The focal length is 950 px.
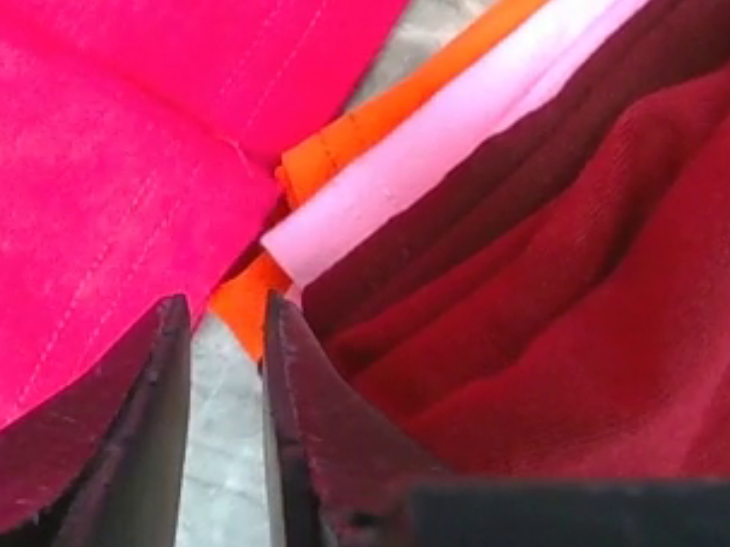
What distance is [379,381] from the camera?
12.9cm

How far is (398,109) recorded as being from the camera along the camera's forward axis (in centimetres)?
17.7

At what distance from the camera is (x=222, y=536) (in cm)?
21.8

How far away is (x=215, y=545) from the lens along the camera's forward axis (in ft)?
0.716

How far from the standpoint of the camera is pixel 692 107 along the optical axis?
0.130 metres

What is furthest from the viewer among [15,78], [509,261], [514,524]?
[15,78]

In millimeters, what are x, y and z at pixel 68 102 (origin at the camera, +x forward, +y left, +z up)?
(164, 53, 31)

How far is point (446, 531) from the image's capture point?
3.4 centimetres

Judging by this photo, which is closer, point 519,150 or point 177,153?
point 519,150

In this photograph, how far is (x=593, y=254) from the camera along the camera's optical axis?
127 millimetres

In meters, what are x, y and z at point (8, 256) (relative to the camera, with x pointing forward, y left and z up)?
(0.171, 0.067, 0.003)

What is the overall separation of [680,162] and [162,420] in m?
0.074

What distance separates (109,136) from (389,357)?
72 mm

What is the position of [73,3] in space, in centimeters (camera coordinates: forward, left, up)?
(15.8, 5.1, 4.7)

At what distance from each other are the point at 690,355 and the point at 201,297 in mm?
100

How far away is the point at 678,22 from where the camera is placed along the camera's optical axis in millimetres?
142

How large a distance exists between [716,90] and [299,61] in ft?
0.243

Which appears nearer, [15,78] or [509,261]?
[509,261]

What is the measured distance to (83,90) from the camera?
0.164 m

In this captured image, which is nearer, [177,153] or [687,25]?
[687,25]

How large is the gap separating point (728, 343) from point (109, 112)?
0.109 metres

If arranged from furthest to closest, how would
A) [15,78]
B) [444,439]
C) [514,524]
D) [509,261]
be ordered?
[15,78]
[509,261]
[444,439]
[514,524]

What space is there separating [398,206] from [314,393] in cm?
6.7
